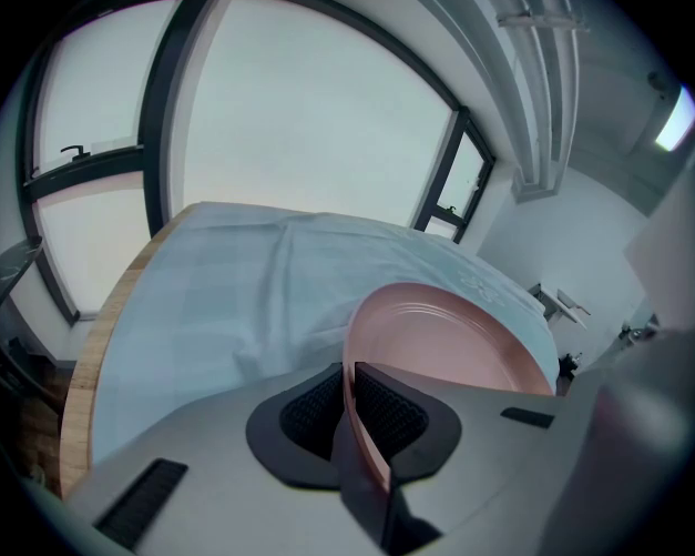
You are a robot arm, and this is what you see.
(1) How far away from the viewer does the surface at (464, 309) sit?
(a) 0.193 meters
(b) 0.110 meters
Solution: a
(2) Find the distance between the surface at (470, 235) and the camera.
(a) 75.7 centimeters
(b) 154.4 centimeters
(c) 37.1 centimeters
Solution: b
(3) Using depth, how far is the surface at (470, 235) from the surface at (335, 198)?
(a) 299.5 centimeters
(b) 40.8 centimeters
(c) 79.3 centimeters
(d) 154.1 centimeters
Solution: d
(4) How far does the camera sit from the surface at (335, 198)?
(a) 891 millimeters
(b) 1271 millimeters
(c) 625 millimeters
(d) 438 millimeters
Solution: a
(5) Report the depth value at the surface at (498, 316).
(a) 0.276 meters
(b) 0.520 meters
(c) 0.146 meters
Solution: a
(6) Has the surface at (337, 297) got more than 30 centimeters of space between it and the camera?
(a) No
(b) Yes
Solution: a
